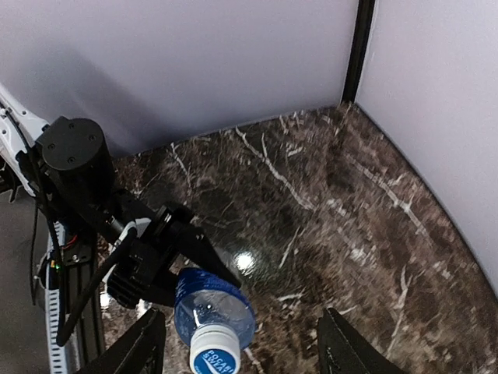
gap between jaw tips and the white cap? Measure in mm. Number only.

57

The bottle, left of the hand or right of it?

left

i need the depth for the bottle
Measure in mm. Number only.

169

